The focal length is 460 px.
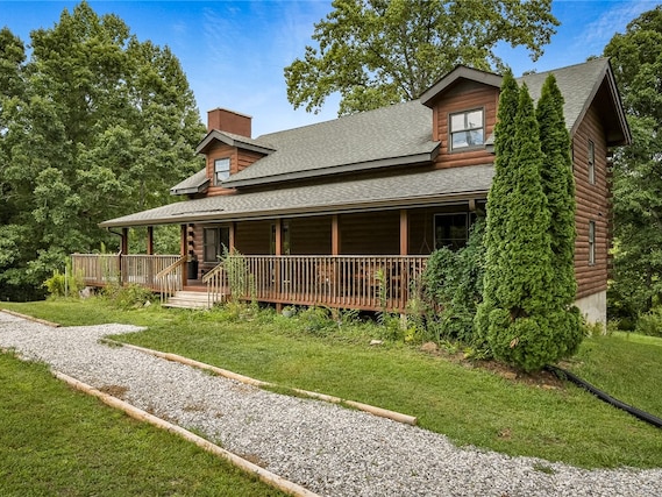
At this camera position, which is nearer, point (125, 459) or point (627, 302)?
point (125, 459)

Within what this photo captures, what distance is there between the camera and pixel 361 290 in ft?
35.5

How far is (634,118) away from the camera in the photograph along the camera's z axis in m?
19.6

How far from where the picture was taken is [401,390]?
5.97 metres

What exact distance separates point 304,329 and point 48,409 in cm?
547

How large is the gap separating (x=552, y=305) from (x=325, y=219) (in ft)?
30.1

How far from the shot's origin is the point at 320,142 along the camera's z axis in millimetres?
16547

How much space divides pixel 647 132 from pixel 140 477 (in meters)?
22.9

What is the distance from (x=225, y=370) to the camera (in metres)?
6.70

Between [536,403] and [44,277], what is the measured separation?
24.4 m

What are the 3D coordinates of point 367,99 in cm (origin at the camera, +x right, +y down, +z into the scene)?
(200, -823, 2511)

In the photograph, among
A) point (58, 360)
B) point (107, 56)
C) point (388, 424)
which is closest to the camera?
point (388, 424)

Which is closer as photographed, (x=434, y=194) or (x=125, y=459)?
(x=125, y=459)

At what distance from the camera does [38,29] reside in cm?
2478

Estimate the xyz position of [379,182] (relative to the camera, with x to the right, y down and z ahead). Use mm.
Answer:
(1332, -1802, 12335)

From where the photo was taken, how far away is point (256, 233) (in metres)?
16.7

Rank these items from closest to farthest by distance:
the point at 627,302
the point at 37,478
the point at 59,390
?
the point at 37,478 → the point at 59,390 → the point at 627,302

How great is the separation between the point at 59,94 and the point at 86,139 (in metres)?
2.68

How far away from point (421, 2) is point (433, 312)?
21998 mm

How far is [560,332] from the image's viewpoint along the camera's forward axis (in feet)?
21.3

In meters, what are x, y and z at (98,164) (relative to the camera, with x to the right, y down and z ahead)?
(-12.14, -4.38, 24.14)

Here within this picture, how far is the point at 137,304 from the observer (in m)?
14.2

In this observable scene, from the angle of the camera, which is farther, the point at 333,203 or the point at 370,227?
the point at 370,227
